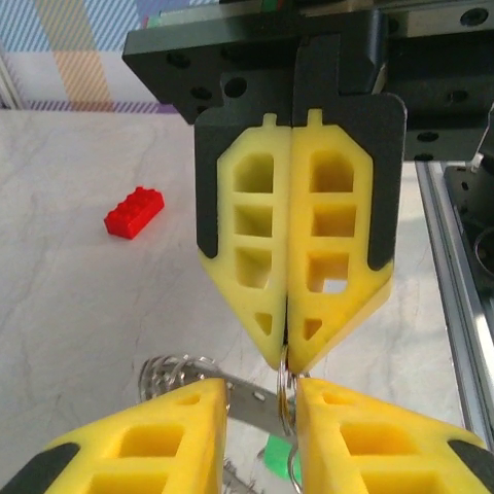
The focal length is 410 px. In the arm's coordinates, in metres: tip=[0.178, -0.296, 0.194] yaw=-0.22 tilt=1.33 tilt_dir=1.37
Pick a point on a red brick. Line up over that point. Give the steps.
Red brick: at (134, 212)
Where the gripper would land: below the picture
Offset right in the picture ≈ -0.138 m
Offset up in the picture ≈ 0.297 m
Picture right, in the arm's axes = (cos(yaw), sin(yaw)) = (cos(-0.22), sin(-0.22)) = (0.976, -0.218)
Picture up, in the arm's axes = (-sin(yaw), cos(yaw)) = (0.218, 0.976)
Move = offset right × picture right + offset up × picture up = -0.138 × (0.976, -0.218) + 0.297 × (0.218, 0.976) = (-0.070, 0.320) m
Goal = tip + move = (0.178, -0.296) + (-0.070, 0.320) = (0.108, 0.024) m
Length of the move = √((-0.070)² + 0.320²) = 0.328 m
Lined up before the move (within 0.02 m)? 0.328 ≥ 0.02, so no
